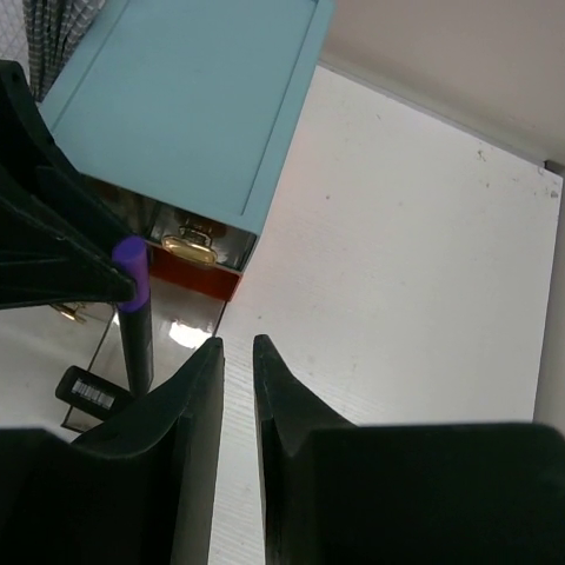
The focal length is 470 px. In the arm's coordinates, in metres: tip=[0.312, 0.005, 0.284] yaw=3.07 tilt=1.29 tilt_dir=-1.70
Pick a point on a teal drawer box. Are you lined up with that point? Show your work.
Teal drawer box: pixel (173, 106)
Where the gripper would land if it went straight down: (190, 433)
Error right in the image: about -0.030 m
Error up in the image: about 0.199 m
Image right, in the arm's axes = (cos(yaw), sin(yaw)) = (cos(3.07), sin(3.07)) = (-0.997, 0.072)
Image up, in the arm's axes = (-sin(yaw), cos(yaw)) = (-0.072, -0.997)
Move = error right * image right + error up * image up = -0.030 * (-0.997, 0.072) + 0.199 * (-0.072, -0.997) = (0.016, -0.201) m
Target = tip + move = (0.312, 0.005) + (0.016, -0.201) = (0.328, -0.196) m
Length of the move = sqrt(0.016^2 + (-0.201)^2) = 0.202 m
Lined up (within 0.02 m)? 0.202 >= 0.02, so no
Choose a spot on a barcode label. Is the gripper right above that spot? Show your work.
Barcode label: pixel (81, 389)
Where the gripper would land if it went straight down: (190, 433)
Error right in the image: about -0.079 m
Error up in the image: about 0.020 m
Image right, in the arm's axes = (cos(yaw), sin(yaw)) = (cos(3.07), sin(3.07)) = (-0.997, 0.072)
Image up, in the arm's axes = (-sin(yaw), cos(yaw)) = (-0.072, -0.997)
Move = error right * image right + error up * image up = -0.079 * (-0.997, 0.072) + 0.020 * (-0.072, -0.997) = (0.077, -0.026) m
Target = tip + move = (0.312, 0.005) + (0.077, -0.026) = (0.389, -0.021) m
Length of the move = sqrt(0.077^2 + (-0.026)^2) = 0.081 m
Lined up (within 0.02 m)? 0.081 >= 0.02, so no
